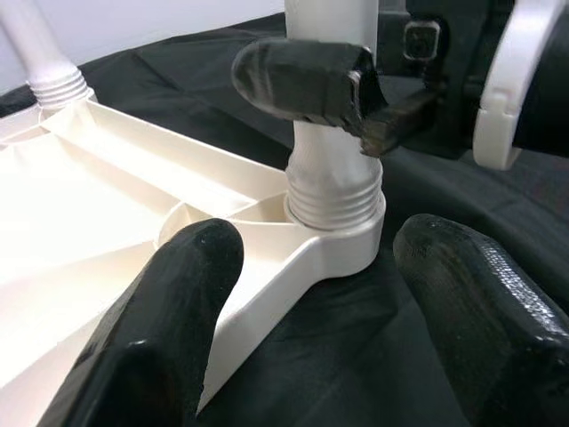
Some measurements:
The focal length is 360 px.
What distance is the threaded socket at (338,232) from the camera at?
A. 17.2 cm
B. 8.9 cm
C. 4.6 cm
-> A.
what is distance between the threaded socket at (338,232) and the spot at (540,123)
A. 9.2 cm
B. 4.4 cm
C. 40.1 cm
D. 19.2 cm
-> A.
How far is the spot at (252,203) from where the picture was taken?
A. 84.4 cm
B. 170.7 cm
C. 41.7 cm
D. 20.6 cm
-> D.
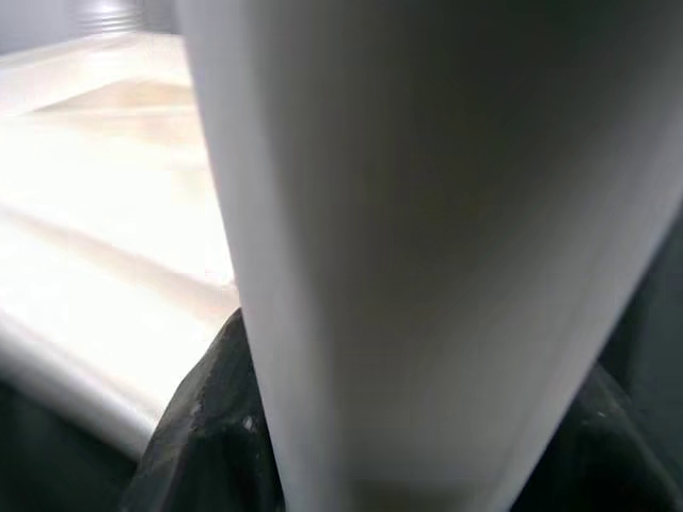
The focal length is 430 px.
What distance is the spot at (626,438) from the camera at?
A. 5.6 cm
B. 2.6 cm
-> A.
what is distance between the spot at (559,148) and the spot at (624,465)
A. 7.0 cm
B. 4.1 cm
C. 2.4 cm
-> B.
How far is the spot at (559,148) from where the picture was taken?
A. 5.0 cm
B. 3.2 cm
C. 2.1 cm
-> A.
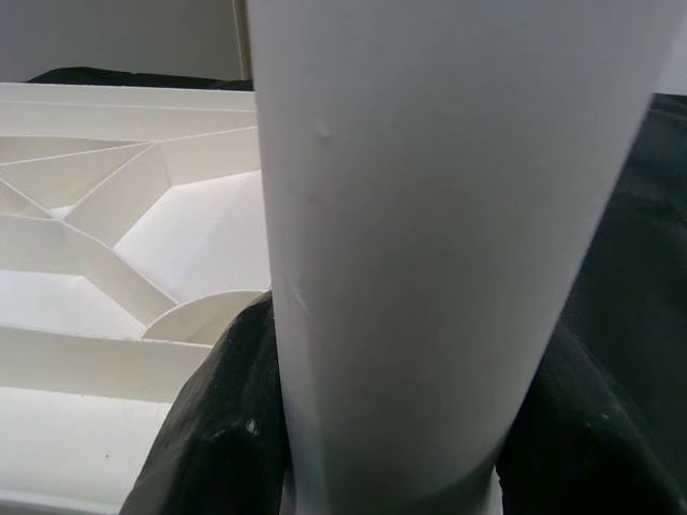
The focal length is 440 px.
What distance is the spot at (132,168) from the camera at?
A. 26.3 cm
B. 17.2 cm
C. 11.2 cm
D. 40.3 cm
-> A.
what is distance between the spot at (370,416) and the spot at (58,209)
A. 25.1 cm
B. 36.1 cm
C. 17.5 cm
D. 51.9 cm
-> A.
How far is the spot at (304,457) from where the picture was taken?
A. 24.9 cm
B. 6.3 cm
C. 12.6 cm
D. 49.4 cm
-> B.
